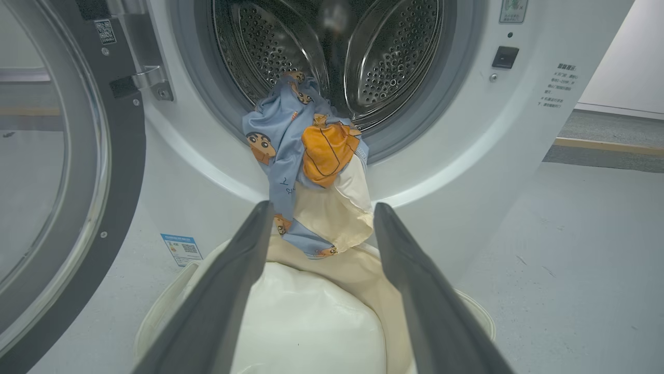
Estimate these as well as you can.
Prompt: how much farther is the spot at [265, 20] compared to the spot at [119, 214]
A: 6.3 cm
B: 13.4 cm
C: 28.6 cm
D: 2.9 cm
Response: C

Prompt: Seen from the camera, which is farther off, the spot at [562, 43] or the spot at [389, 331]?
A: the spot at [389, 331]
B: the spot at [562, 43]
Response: A

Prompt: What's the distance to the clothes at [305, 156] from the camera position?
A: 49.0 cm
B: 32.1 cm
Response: B

